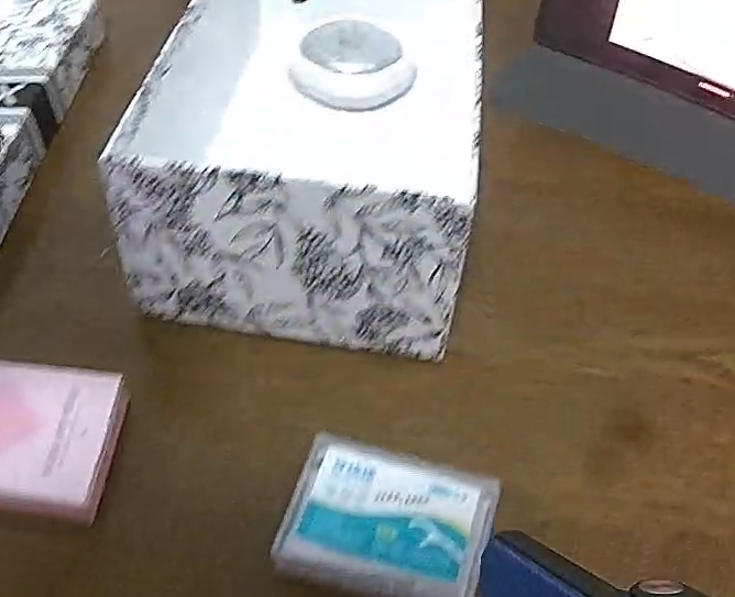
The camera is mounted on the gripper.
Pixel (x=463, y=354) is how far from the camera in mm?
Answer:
393 millimeters
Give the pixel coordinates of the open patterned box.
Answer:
(x=286, y=254)
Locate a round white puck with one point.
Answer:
(x=352, y=62)
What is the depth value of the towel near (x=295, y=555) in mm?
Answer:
not visible
